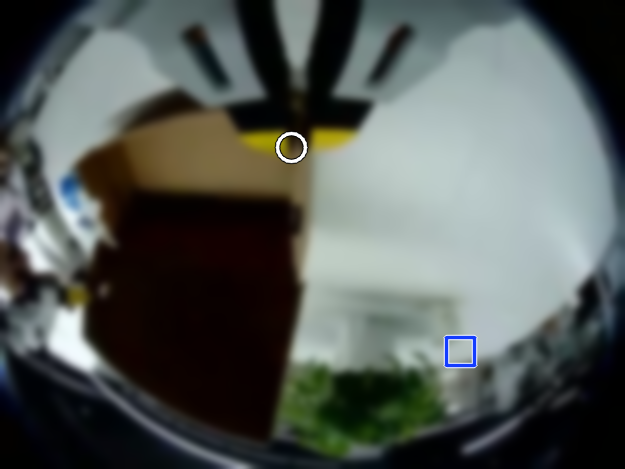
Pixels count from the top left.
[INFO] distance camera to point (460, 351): 63.6 centimeters.
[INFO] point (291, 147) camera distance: 10.2 centimeters.
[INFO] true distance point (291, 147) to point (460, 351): 104.5 centimeters.
